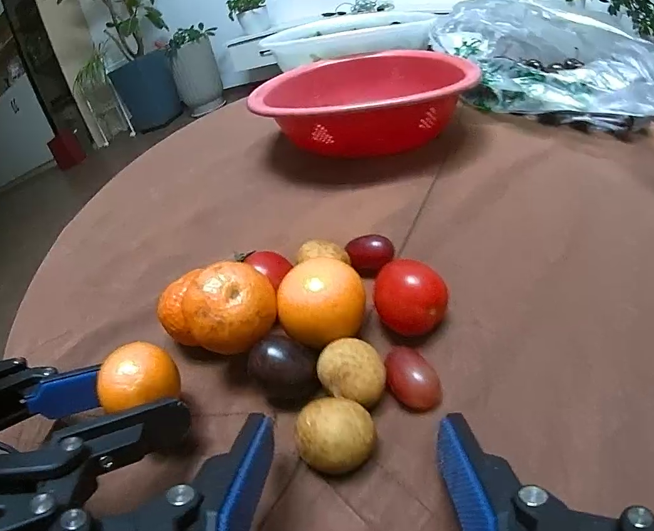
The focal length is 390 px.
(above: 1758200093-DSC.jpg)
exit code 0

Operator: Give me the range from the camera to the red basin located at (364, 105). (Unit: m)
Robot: 0.229 m.
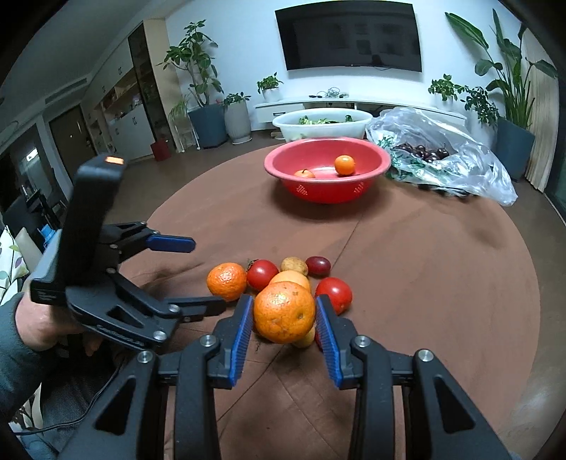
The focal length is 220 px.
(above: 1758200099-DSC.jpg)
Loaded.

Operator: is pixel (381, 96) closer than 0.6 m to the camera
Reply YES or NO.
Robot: NO.
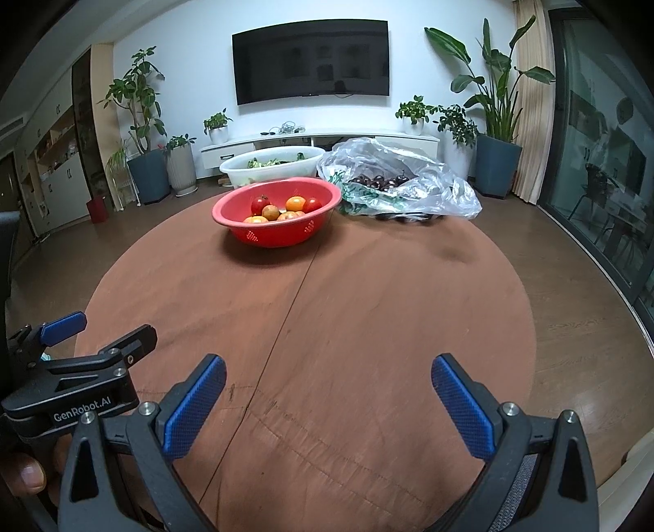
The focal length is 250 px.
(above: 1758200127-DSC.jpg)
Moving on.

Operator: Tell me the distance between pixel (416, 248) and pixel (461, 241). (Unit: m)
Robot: 0.090 m.
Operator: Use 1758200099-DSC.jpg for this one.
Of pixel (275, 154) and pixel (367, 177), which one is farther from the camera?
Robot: Pixel (275, 154).
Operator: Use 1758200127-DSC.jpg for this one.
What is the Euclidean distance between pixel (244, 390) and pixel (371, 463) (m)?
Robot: 0.115 m.
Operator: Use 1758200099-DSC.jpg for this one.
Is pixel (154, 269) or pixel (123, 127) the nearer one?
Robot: Pixel (154, 269).
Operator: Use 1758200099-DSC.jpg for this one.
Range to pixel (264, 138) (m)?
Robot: 2.245 m.
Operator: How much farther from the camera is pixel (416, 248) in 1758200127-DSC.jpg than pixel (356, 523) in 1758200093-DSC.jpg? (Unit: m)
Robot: 0.230 m.
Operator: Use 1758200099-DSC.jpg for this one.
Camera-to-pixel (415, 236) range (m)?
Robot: 0.234 m.
